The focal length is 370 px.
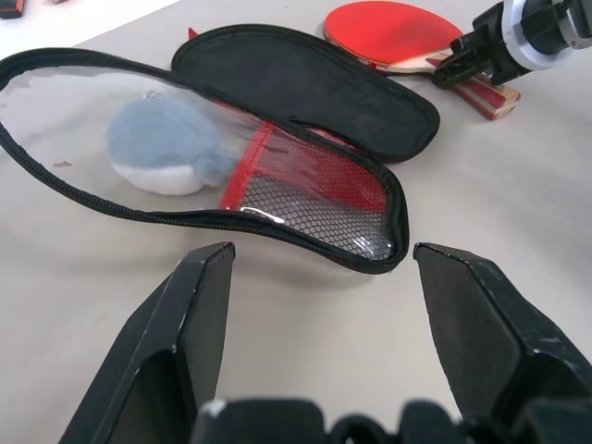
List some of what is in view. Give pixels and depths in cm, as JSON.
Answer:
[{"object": "plush whale", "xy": [162, 147], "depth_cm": 22.5}]

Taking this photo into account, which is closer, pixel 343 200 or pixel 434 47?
pixel 343 200

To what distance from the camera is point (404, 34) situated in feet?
1.299

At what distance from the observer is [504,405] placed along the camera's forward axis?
0.206 ft

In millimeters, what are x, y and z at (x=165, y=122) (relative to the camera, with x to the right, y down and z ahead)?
(-83, -64, 230)

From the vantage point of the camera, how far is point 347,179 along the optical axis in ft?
0.842

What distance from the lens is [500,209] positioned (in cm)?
26.3

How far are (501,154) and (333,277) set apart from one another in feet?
0.616

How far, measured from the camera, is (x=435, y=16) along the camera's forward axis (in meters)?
0.423

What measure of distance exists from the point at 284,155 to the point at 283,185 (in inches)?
1.16

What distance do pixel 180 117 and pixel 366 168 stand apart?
0.133 metres

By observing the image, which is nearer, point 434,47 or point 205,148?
point 205,148

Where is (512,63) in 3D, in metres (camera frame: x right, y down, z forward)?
(0.169, -0.125, 0.281)

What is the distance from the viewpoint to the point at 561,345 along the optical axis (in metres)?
0.060

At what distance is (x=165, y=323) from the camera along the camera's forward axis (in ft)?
0.207

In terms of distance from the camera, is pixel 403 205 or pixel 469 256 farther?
pixel 403 205

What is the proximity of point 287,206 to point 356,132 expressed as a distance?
0.407 feet

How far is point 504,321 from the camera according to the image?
6.3 centimetres
